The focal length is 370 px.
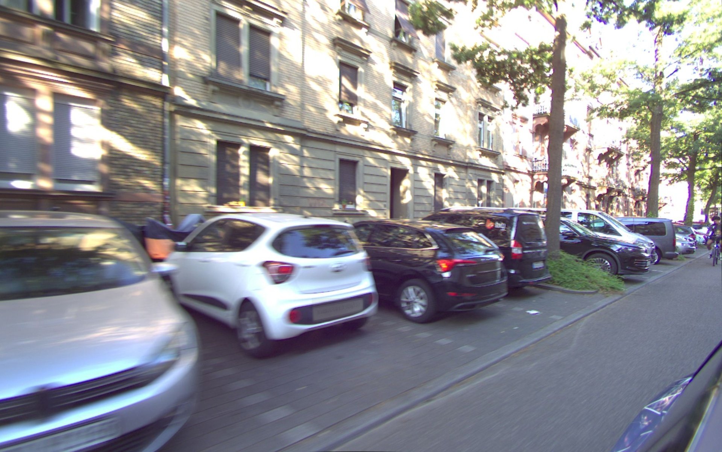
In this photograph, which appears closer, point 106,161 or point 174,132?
point 106,161

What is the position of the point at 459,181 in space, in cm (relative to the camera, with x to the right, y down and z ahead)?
(528, -195, 1902)

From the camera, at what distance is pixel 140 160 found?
9.12m

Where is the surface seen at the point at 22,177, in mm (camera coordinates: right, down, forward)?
(-7098, -899, 7944)

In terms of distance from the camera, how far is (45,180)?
312 inches

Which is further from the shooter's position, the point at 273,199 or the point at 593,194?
the point at 593,194

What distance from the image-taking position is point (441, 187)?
18.3 meters

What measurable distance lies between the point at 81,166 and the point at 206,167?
2.77 metres

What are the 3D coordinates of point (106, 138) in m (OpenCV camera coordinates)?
(-5.77, -1.85, 8.64)

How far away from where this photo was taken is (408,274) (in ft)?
19.2

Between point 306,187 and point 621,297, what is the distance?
9085mm

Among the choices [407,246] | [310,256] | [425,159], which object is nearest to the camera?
[310,256]

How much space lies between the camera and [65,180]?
8.42 meters

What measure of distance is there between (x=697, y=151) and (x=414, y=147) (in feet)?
83.1

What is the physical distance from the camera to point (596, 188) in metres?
34.1

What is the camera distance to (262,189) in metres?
11.6

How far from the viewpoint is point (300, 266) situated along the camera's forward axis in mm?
3889

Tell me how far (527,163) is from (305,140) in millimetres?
17130

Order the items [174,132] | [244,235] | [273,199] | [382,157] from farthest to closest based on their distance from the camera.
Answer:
1. [382,157]
2. [273,199]
3. [174,132]
4. [244,235]

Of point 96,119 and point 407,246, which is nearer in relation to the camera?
point 407,246

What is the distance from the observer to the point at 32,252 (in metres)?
4.01

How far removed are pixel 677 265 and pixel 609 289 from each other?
8201mm

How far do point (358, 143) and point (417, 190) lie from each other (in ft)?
13.3
